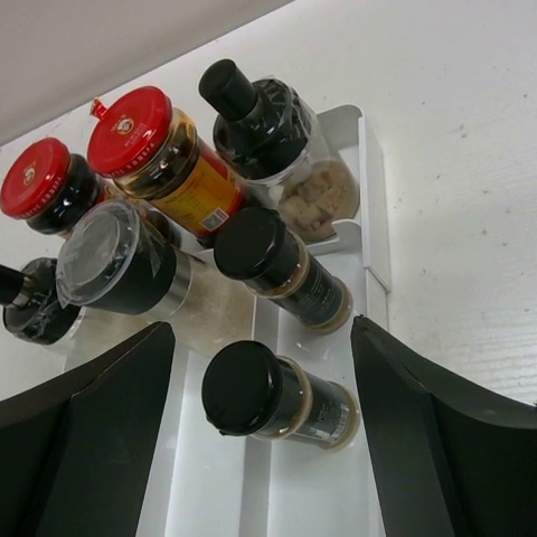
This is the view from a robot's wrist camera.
In the left-right direction, the red-capped amber jar at (145, 145) is displaced from the claw by 0.070 m left.
The black-topped jar at (260, 254) lies ahead of the gripper tips, along the gripper axis, by 0.063 m.
Counting only the direction the gripper points, the red-capped amber jar at (145, 145) is ahead of the jaw tips by 0.141 m.
The black-topped bottle at (267, 134) is located 0.135 m from the end effector's fingertips.
The camera sees the white divided tray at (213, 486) at a depth of 0.294 m.
Laterally, the black-topped jar at (260, 254) lies away from the gripper tips by 0.002 m left.
